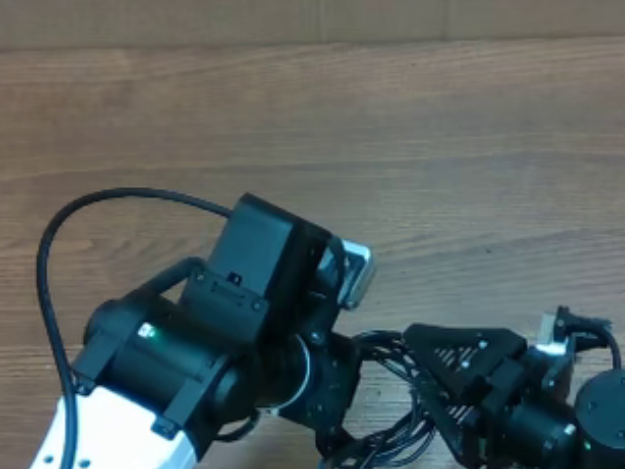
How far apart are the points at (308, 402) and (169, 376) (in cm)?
18.4
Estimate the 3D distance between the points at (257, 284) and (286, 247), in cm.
2.6
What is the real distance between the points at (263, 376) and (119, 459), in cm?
10.0
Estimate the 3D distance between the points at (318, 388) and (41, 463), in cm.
22.6
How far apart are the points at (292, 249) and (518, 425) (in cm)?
21.8
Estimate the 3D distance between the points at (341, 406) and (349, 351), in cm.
3.7
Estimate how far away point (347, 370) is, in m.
0.620
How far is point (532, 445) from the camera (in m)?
0.638
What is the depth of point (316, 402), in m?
0.626
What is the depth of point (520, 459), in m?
0.650
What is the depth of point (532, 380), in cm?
65.4
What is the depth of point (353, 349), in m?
0.619
